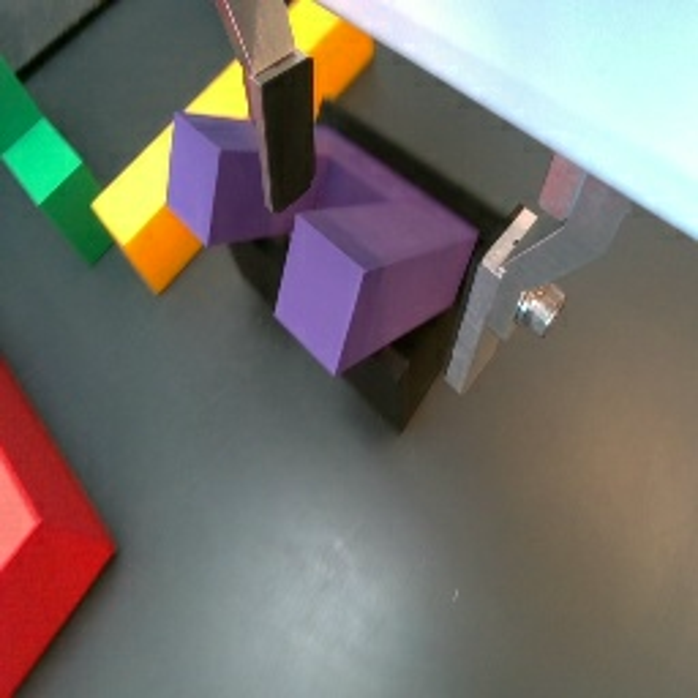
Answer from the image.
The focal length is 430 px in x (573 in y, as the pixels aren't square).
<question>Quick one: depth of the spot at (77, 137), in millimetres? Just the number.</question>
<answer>324</answer>
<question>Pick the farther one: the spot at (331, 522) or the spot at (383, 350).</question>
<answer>spot at (331, 522)</answer>
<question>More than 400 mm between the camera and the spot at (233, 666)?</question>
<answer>No</answer>
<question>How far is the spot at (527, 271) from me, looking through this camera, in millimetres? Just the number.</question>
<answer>105</answer>
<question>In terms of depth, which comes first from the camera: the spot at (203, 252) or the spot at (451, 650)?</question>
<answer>spot at (451, 650)</answer>
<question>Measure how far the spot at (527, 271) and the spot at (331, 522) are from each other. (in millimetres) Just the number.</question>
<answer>129</answer>
